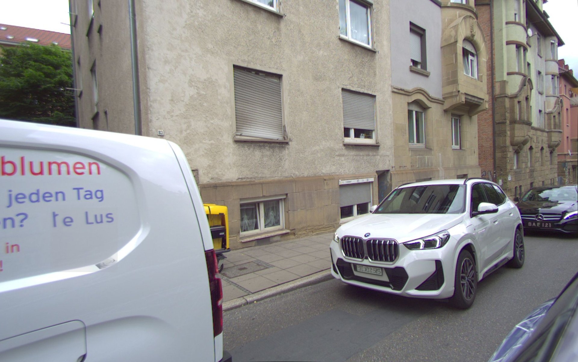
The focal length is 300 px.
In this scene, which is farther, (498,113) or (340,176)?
(498,113)

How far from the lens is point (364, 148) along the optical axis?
994 cm

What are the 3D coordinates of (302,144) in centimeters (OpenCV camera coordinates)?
(49, -87, 826)

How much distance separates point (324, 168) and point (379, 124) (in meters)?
3.26

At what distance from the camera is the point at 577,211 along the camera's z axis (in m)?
8.01

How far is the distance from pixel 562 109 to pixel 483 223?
3437 cm

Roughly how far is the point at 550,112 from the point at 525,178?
10341 mm

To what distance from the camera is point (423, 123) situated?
13.4m

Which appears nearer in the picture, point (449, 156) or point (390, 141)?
point (390, 141)

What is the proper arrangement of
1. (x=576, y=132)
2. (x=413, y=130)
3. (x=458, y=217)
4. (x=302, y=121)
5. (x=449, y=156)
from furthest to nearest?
1. (x=576, y=132)
2. (x=449, y=156)
3. (x=413, y=130)
4. (x=302, y=121)
5. (x=458, y=217)

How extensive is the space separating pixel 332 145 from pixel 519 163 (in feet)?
68.1

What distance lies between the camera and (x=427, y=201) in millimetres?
6335

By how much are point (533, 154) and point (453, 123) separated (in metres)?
15.2

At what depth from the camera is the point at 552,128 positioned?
27842 millimetres

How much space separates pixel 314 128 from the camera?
853cm

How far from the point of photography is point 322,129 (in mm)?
8707

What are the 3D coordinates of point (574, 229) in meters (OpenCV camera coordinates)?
(7.66, 1.32, 7.90)

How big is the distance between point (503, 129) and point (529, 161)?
211 inches

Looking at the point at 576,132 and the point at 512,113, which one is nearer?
the point at 512,113

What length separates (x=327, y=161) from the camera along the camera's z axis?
886 cm

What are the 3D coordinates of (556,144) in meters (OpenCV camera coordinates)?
(25.81, -2.97, 28.44)

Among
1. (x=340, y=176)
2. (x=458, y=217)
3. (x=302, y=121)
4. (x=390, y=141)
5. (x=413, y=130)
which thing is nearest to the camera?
(x=458, y=217)

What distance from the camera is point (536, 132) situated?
24572 millimetres
